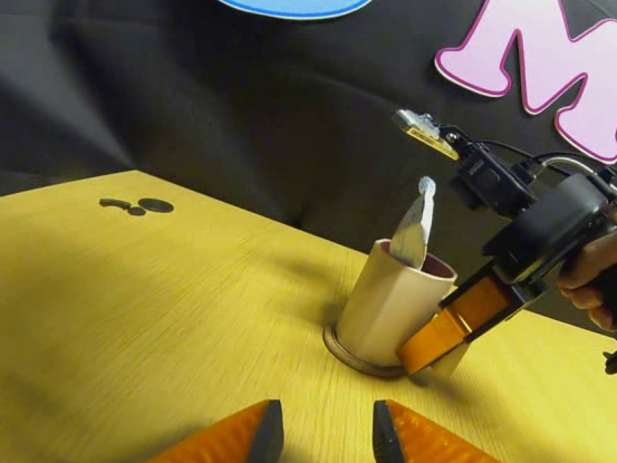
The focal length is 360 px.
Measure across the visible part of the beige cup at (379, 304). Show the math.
Real size ≈ 6.7 cm
Opposite edges: (352, 289), (421, 327)
Size in the image = sqrt((421 - 352)^2 + (327 - 289)^2) = 79 px
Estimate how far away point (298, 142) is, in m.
0.526
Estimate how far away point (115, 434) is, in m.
0.135
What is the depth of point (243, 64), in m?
0.457
